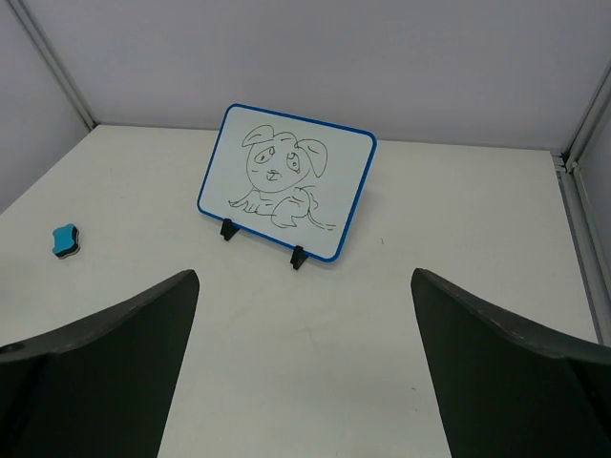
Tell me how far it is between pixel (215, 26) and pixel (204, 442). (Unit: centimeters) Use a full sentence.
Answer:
The distance from pixel (215, 26) to pixel (204, 442) is 74.2 cm.
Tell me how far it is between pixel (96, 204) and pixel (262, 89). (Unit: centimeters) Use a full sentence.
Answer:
The distance from pixel (96, 204) to pixel (262, 89) is 43.2 cm.
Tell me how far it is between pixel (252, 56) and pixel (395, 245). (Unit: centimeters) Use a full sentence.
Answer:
The distance from pixel (252, 56) to pixel (395, 245) is 49.7 cm.
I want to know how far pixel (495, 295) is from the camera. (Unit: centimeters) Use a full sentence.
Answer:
Seen from the camera, pixel (495, 295) lies at a depth of 53.8 cm.
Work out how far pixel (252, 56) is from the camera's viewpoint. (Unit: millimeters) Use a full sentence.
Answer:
The camera sees pixel (252, 56) at a depth of 777 mm.
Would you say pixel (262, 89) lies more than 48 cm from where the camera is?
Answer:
yep
